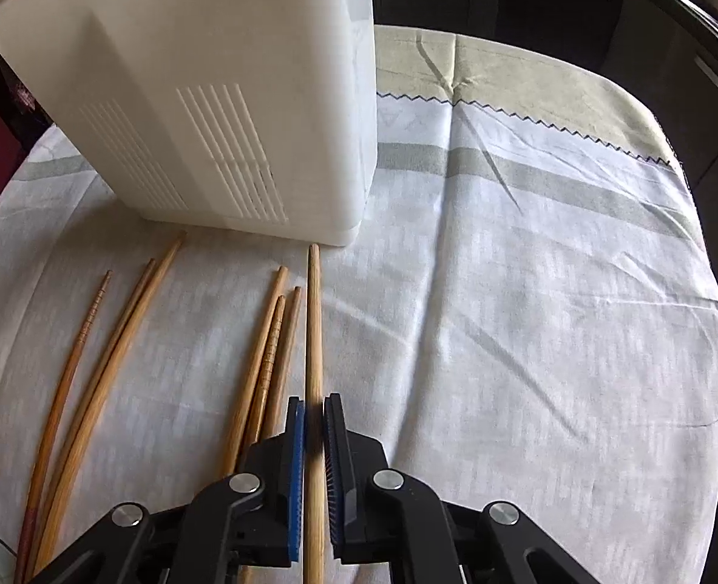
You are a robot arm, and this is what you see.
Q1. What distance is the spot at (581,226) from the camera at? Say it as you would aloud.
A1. One hundred eighty-one millimetres

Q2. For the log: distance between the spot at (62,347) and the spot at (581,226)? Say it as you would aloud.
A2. Two hundred ninety-nine millimetres

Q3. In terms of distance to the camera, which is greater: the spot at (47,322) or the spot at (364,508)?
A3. The spot at (47,322)

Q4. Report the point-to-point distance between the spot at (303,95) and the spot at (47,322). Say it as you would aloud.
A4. Two hundred millimetres

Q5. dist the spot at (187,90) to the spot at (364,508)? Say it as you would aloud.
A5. One hundred twenty-six millimetres

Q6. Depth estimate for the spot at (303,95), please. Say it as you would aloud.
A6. Ninety-four millimetres

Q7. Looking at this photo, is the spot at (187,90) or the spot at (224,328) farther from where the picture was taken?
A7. The spot at (224,328)

